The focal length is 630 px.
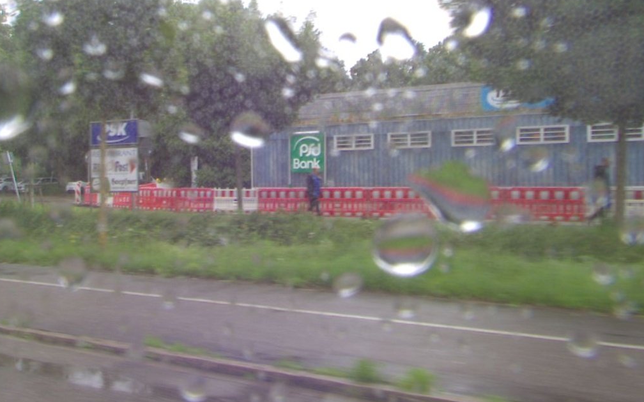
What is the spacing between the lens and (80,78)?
10.00 meters

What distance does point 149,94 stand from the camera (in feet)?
35.8

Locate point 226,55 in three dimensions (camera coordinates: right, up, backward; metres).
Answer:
(-2.62, 3.83, -16.93)

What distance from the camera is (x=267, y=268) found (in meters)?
9.13

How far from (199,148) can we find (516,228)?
27823 mm

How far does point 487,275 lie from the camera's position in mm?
8400

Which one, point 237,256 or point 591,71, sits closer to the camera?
point 591,71

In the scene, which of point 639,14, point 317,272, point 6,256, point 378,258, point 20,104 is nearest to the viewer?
point 639,14

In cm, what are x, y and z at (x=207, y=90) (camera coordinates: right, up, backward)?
(-323, 301, -1735)

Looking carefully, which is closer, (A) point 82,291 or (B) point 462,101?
(A) point 82,291

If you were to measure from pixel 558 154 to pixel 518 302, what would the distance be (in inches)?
939

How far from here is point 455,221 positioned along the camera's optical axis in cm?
1703

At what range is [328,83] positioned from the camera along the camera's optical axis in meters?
19.0

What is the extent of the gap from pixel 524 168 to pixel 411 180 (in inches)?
208

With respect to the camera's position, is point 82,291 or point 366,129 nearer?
point 82,291

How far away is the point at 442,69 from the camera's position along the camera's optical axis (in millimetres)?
61532

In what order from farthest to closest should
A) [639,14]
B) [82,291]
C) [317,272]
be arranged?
[317,272] > [82,291] > [639,14]

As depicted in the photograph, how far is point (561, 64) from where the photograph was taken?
765 cm

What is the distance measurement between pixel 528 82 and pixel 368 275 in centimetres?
312

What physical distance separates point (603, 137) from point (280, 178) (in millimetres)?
15865

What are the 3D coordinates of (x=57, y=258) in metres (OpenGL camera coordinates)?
(-4.71, -0.99, -10.69)

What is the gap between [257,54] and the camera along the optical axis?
18.1m

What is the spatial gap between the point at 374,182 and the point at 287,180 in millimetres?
5052
